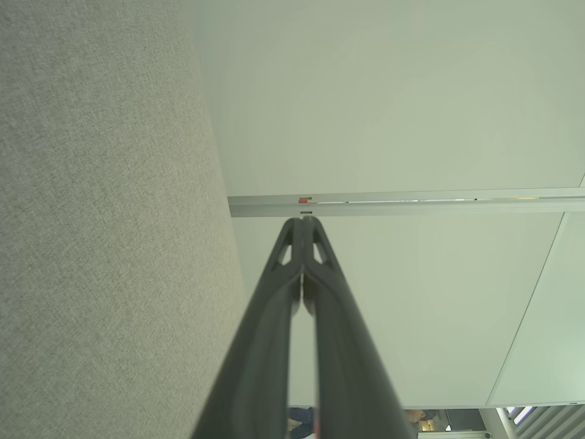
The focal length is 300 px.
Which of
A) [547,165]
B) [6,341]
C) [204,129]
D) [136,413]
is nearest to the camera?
[6,341]

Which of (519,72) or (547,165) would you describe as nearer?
(519,72)

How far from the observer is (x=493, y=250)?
2.738 ft

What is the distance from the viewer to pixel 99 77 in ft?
0.644

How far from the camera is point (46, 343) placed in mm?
165

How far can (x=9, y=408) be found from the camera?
5.77 inches

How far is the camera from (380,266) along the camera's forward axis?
2.993 ft

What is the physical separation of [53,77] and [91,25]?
0.055 m

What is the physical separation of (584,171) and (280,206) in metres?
0.770

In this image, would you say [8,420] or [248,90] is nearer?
[8,420]

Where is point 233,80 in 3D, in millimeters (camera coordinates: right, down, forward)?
(-138, -324, 677)

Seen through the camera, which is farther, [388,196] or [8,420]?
[388,196]

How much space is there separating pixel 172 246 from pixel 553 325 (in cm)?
120.4

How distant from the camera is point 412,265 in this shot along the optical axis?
0.893 metres

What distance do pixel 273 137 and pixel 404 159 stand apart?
0.334 metres

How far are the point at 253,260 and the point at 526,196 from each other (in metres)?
0.778

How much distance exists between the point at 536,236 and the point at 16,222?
1.042 meters

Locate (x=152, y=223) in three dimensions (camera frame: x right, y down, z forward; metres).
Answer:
(-0.123, 0.003, 0.258)

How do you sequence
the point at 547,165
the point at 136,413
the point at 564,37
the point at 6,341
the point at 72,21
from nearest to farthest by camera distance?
1. the point at 6,341
2. the point at 72,21
3. the point at 136,413
4. the point at 564,37
5. the point at 547,165

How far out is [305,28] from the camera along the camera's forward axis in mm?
611

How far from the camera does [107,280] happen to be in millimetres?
208

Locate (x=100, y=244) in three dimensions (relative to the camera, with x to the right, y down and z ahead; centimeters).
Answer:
(-13.2, 1.7, 20.2)

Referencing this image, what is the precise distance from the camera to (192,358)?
1.106 ft
